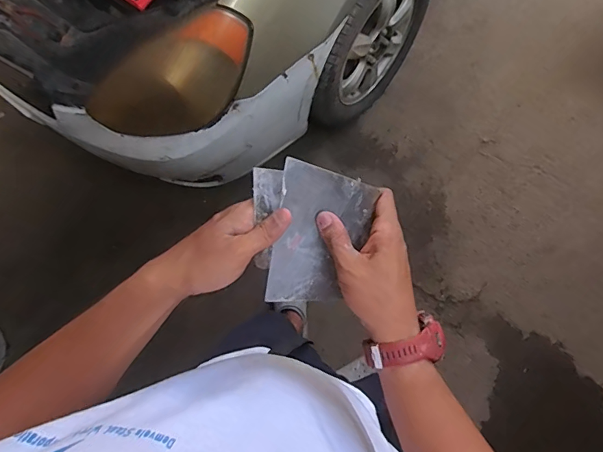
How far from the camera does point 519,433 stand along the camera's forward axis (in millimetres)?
1387

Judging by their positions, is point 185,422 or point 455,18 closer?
point 185,422

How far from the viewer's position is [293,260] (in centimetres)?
44.7

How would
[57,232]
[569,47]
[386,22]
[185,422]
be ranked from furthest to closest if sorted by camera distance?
1. [57,232]
2. [569,47]
3. [386,22]
4. [185,422]

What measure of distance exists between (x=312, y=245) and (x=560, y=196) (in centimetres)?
133.4

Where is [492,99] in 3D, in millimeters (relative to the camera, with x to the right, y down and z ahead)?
(679, -449, 1508)

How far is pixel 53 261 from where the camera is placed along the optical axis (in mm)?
1716

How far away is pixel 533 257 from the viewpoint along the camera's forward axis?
1425 mm

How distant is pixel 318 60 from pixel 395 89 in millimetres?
595

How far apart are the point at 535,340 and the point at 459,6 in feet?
4.035

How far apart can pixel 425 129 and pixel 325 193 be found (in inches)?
47.82

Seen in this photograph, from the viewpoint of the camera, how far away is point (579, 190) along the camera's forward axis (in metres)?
1.430

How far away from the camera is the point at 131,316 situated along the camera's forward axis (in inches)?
15.96

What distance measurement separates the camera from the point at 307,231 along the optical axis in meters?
0.445

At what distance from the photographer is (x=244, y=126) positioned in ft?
3.724

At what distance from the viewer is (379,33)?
4.393ft

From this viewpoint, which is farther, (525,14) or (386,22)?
(525,14)

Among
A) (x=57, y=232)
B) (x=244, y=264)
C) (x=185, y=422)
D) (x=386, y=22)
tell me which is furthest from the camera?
(x=57, y=232)

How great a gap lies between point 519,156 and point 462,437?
52.79 inches

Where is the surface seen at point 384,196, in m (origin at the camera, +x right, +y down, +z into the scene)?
(0.083, -0.030, 0.429)

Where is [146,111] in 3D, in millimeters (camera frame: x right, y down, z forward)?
(-376, -278, 1096)

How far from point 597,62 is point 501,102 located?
1.141 ft
